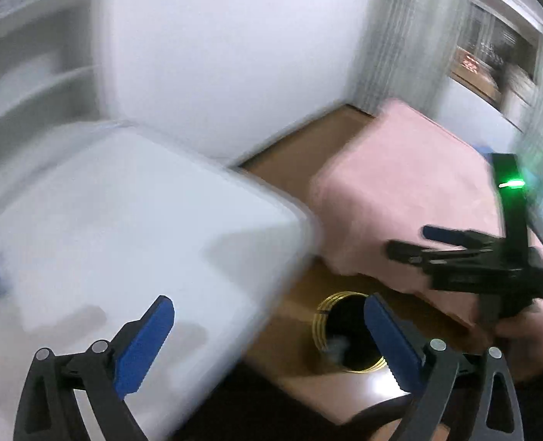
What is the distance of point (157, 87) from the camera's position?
0.57m

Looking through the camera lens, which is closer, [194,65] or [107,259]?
[107,259]

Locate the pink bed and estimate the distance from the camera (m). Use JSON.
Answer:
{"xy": [400, 181], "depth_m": 0.806}

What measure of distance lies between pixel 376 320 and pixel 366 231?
2.000 feet

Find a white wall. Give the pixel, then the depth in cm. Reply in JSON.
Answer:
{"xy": [227, 58], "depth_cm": 73.6}

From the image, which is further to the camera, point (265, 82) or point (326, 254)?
point (265, 82)

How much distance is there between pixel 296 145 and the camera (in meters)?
1.66

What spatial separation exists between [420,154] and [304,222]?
1197 millimetres

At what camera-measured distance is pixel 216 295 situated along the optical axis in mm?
183

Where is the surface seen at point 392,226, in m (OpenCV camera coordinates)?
(0.356, 0.016, 0.629)

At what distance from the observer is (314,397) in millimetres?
623

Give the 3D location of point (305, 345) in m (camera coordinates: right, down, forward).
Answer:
(0.123, 0.442, 0.750)

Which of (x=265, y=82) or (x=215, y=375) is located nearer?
(x=215, y=375)

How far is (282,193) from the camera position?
1276 millimetres

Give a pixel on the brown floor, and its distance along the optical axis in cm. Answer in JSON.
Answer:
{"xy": [304, 154], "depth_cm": 160.0}

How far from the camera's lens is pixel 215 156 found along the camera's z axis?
1048mm

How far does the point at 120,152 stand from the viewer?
0.30 meters

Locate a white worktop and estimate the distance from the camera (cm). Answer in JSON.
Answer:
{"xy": [131, 231], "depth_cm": 21.0}

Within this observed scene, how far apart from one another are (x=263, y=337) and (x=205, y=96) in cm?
90.2

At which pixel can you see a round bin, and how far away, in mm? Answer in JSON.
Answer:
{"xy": [319, 327], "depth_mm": 572}

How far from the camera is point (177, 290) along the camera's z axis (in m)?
0.18

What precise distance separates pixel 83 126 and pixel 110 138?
128 millimetres
